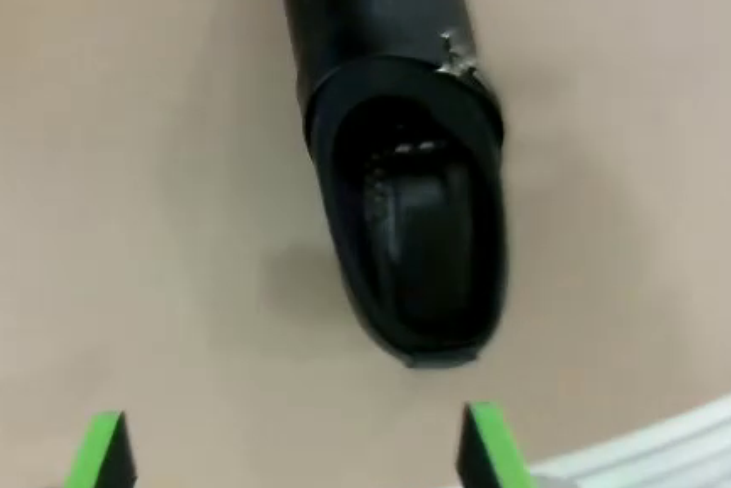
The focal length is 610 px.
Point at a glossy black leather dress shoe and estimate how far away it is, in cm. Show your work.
Position in the image: (400, 115)
Edge pixels: (305, 115), (476, 70)
Span in the image = sqrt((476 - 305)^2 + (115 - 70)^2) = 177 px
Actual span: about 7.0 cm
Depth = focal length * actual span / span in the image = 610 * 7.0 / 177 = 24.1 cm
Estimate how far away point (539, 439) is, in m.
0.32
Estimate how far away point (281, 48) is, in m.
0.31
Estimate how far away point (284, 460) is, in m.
0.34
